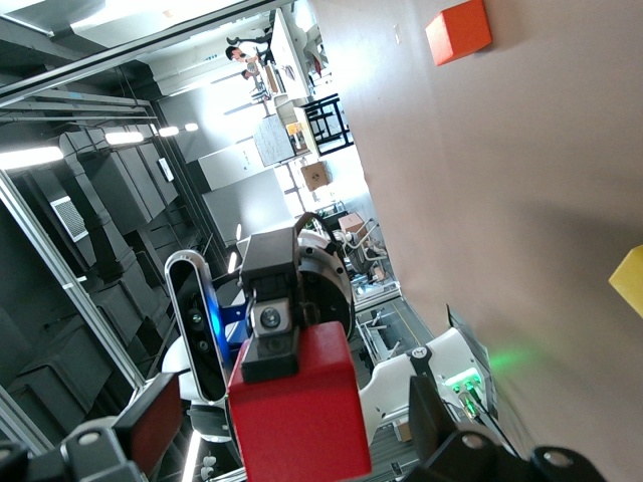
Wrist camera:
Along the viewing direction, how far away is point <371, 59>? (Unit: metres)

0.878 metres.

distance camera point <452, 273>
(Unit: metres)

0.855 metres.

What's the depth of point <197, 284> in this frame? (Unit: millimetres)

260 millimetres.

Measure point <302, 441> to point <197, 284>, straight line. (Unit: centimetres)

13.3 centimetres.

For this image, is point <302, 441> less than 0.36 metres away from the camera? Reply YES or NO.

YES.

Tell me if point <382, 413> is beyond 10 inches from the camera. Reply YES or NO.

YES.

